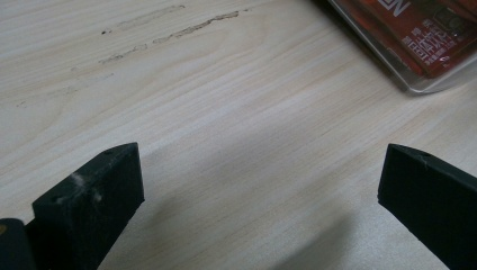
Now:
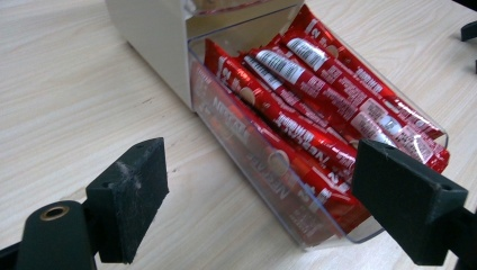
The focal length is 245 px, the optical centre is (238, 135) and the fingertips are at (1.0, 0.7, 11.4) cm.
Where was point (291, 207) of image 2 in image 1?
[408, 27]
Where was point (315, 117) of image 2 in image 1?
out of view
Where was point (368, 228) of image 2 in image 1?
out of view
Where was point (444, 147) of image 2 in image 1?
out of view
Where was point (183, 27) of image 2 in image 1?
out of view
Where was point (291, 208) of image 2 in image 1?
[408, 28]
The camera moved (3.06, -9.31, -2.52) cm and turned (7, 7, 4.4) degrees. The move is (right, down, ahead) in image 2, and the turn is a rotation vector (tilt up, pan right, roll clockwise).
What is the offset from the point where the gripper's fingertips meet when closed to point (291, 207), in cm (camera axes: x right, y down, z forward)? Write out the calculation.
Match in image 1: (408, 27)
Lens distortion: small
Without the rotation = (408, 27) rotated by (-7, -7, -4.4) degrees = (354, 57)
Shift in y = 57 − 207 = -150 px
Pixels from centre = 57 − 135 = -78 px
Depth = (focal length × move down − pixels from centre × move ahead) / shift = (245 × (-9.31) − (-78) × (-2.52)) / (-150) = (-2280.95 − 196.56) / (-150) = -2477.51 / (-150) = 16.5 cm
Right of the camera = (x − centre x) × depth / focal length = (291 − 238) × 16.5 / 245 = 3.6 cm
Down from the camera = (y − centre y) × depth / focal length = (207 − 135) × 16.5 / 245 = 4.8 cm
From the fingertips = (right, down, depth) − fingertips = (3.6, 4.8, 16.5) − (1.0, 0.7, 11.4) = (2.6, 4.1, 5.1) cm
If I closed now, would that point be between the fingertips? no
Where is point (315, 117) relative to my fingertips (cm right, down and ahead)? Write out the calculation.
Match in image 1: out of view, so can't triangulate
Estimated depth ≈ 16.5 cm
Right of the camera = (x − centre x) × depth / focal length = (315 − 238) × 16.5 / 245 = 5.2 cm
Down from the camera = (y − centre y) × depth / focal length = (117 − 135) × 16.5 / 245 = -1.2 cm
From the fingertips = (right, down, depth) − fingertips = (5.2, -1.2, 16.5) − (1.0, 0.7, 11.4) = (4.2, -1.9, 5.1) cm
If I closed now, would that point be between the fingertips? no
